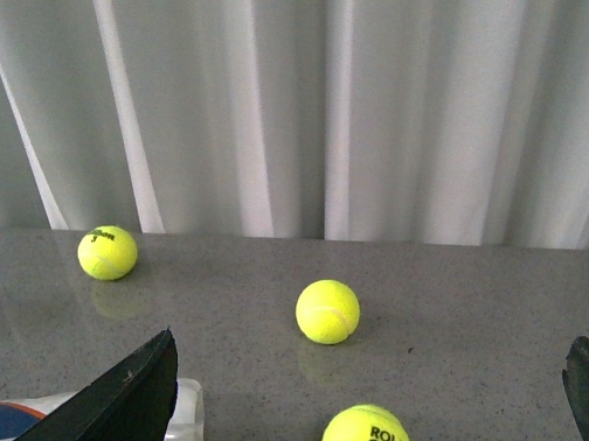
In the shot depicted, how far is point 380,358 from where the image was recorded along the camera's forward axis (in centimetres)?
47.5

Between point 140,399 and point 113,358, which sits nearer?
point 140,399

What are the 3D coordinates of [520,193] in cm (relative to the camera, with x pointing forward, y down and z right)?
(68.0, -4.2, 34.1)

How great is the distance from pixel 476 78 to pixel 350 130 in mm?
168

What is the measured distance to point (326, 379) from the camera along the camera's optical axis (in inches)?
17.78

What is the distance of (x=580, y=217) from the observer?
0.649m

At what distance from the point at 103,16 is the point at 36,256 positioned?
0.342 meters

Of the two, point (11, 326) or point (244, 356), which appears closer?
point (244, 356)

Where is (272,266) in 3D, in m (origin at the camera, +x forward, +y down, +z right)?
(0.646, 0.064, -0.029)

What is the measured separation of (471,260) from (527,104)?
225mm

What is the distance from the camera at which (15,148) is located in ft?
2.335

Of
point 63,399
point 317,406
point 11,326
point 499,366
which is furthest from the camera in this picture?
point 11,326

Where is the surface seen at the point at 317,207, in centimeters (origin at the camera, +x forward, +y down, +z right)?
(71.5, -2.0, 3.6)

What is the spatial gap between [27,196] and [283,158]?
16.39 inches

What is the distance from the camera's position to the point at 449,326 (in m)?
0.519

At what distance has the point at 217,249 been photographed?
69.3 cm

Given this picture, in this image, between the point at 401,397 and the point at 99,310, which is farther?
the point at 99,310

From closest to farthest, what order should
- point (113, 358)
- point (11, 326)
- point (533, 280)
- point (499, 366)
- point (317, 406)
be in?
1. point (317, 406)
2. point (499, 366)
3. point (113, 358)
4. point (11, 326)
5. point (533, 280)

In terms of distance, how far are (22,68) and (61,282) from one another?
0.279 metres

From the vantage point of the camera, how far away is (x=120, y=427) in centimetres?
7.8

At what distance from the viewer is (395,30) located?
56.7 centimetres

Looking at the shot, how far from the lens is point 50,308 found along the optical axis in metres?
0.572

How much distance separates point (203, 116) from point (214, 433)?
0.431 m
